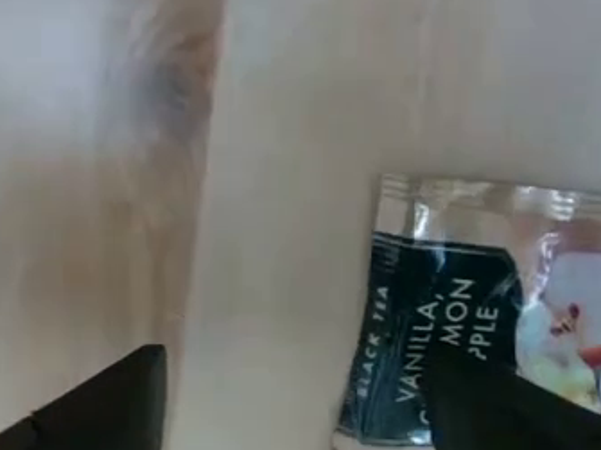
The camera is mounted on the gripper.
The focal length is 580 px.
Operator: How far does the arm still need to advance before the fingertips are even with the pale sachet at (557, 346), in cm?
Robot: 0.8
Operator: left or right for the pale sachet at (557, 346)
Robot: right
